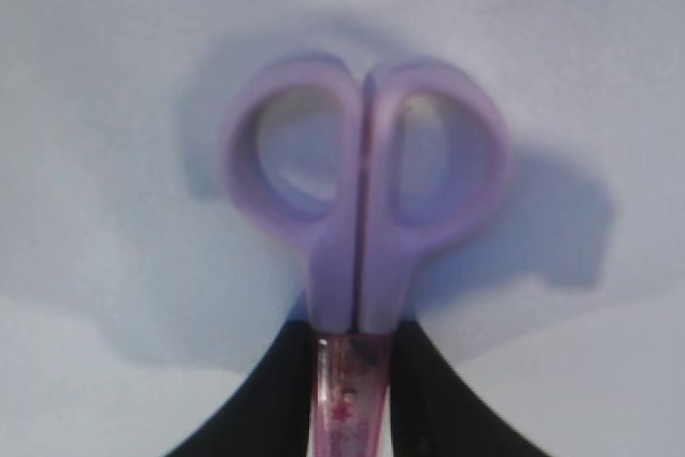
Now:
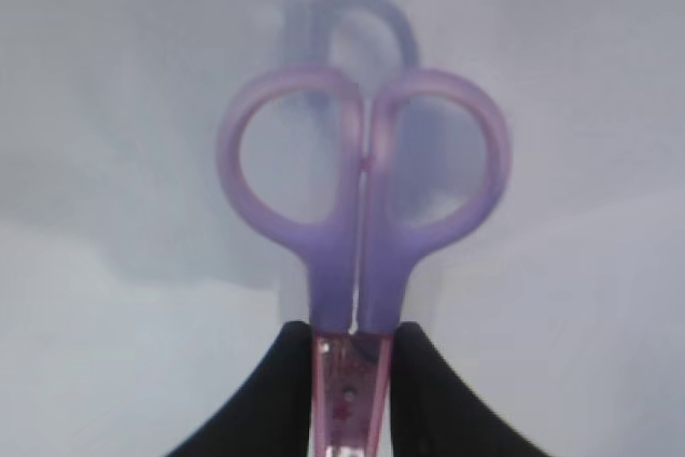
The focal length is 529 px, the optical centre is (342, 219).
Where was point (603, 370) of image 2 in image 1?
out of view
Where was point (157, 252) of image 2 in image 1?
[125, 301]
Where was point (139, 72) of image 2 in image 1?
[76, 67]
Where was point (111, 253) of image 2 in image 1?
[65, 303]
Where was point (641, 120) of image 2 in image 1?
out of view
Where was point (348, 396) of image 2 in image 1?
moved
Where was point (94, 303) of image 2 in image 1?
[51, 361]
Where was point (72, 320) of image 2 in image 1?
[27, 380]
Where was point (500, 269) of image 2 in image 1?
[579, 318]
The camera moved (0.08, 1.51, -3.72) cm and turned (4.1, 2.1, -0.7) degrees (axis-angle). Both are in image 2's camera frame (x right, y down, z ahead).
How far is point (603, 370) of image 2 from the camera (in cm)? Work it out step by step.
In image 1: out of view, so can't triangulate
Depth: about 16.4 cm
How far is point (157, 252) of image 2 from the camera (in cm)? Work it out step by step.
In image 1: (125, 301)
Lens distortion: small
Corrected for the turn = (125, 301) rotated by (-4.1, -2.1, 0.7) degrees = (98, 339)
Parallax in y = 339 - 252 = 87 px
Pixels from centre = 339 - 219 = 120 px
Depth = (focal length * move down - pixels from centre * move ahead) / parallax = (529 * 1.51 - 120 * (-3.72)) / 87 = (798.79 - (-446.4)) / 87 = 1245.19 / 87 = 14.3 cm
